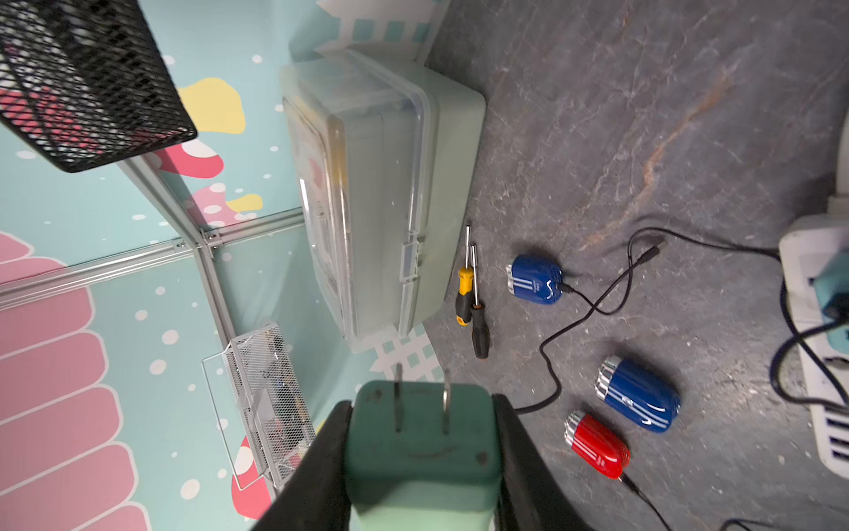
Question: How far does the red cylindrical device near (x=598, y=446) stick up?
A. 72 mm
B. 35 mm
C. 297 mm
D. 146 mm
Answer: B

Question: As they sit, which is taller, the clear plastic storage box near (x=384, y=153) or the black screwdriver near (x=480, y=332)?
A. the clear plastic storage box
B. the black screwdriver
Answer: A

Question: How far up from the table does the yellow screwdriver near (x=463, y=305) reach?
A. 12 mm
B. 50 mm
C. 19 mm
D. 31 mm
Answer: D

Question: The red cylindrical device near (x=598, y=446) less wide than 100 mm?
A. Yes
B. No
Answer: A

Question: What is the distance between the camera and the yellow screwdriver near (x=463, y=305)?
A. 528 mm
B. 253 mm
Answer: A

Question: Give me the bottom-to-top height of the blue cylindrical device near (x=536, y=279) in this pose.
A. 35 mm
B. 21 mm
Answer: A

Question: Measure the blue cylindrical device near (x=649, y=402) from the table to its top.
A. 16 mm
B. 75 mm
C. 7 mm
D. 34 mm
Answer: D

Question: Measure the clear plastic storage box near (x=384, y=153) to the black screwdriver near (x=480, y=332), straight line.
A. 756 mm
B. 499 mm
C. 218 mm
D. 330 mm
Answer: D

